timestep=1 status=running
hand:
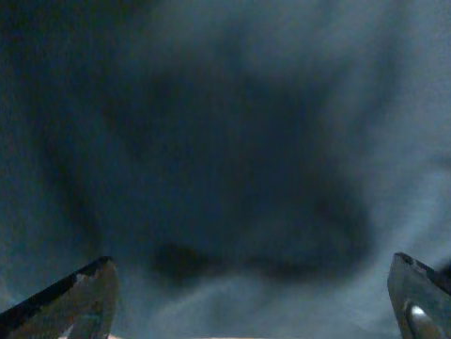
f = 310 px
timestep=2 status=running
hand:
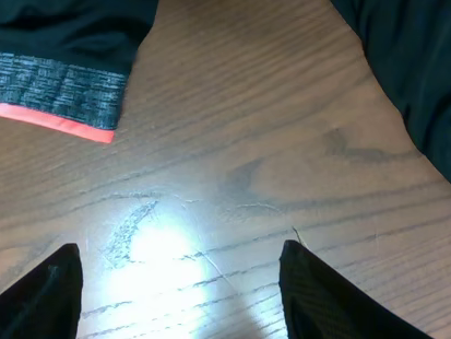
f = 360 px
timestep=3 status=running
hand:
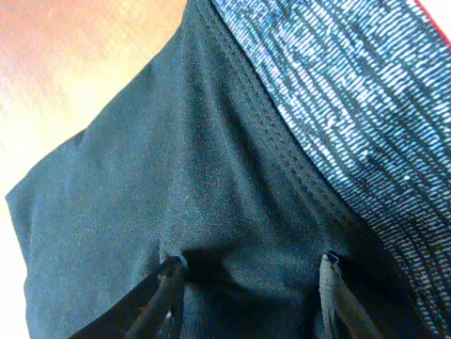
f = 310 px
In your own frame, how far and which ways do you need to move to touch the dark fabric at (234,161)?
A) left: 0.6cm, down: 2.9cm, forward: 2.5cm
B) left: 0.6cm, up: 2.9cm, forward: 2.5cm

B) left: 0.6cm, up: 2.9cm, forward: 2.5cm

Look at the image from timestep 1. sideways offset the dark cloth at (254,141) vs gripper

Right: 0.1cm

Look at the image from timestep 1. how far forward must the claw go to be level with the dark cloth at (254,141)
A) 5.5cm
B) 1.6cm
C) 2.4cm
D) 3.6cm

D) 3.6cm

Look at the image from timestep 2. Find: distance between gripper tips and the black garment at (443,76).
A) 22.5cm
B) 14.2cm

A) 22.5cm

